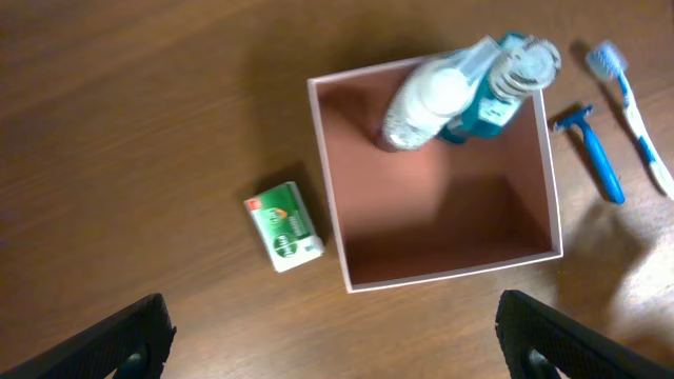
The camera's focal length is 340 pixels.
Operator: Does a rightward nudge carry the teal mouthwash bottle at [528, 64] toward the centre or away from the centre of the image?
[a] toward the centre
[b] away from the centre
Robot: [b]
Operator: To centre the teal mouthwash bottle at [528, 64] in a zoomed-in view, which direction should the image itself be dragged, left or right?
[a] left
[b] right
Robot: [a]
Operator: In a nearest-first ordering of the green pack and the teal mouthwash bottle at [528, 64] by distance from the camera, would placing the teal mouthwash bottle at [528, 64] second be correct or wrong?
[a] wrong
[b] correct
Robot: [a]
